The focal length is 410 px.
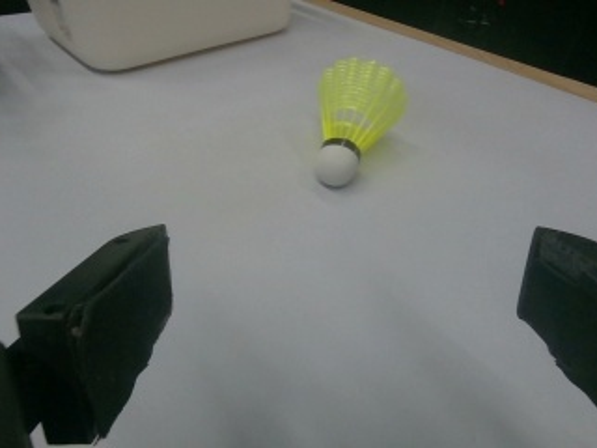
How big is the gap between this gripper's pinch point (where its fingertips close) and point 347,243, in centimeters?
11.6

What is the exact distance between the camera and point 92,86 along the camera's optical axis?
1.159 ft

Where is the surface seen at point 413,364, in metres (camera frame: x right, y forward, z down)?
(0.050, 0.175, 0.061)

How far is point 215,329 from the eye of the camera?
7.28 inches

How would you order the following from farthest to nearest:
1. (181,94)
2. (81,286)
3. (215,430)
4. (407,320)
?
(181,94) > (407,320) > (215,430) > (81,286)

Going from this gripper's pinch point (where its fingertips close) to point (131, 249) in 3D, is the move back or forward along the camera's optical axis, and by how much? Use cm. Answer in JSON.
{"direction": "back", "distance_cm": 3.6}

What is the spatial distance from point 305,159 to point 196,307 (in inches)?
5.33

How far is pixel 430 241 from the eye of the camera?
0.231 metres

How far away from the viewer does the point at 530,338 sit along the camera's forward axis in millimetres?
187

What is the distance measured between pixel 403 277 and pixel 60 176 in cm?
22.2

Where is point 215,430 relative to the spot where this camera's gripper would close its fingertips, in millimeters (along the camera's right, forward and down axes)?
(-42, 41, 72)

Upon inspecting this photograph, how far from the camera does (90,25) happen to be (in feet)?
1.111

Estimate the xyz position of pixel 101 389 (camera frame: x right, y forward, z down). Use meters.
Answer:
(-0.031, 0.064, 0.026)

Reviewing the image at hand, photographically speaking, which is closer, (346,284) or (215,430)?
(215,430)

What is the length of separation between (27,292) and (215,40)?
1.040 feet

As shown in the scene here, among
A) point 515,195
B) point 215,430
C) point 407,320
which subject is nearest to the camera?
point 215,430

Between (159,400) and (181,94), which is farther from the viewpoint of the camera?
(181,94)

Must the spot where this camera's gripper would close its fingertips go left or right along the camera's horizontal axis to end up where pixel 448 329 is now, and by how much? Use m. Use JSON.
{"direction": "right", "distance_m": 0.060}

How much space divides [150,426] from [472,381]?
0.432 ft

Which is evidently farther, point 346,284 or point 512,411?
point 346,284

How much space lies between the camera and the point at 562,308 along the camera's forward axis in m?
0.076

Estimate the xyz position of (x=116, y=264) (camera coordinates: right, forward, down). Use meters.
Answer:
(-0.032, 0.072, 0.007)

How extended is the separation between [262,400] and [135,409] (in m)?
0.049

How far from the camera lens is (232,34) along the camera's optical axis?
427 mm

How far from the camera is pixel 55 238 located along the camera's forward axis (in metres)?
0.222

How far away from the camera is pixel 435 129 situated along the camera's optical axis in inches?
12.77

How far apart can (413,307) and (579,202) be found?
153mm
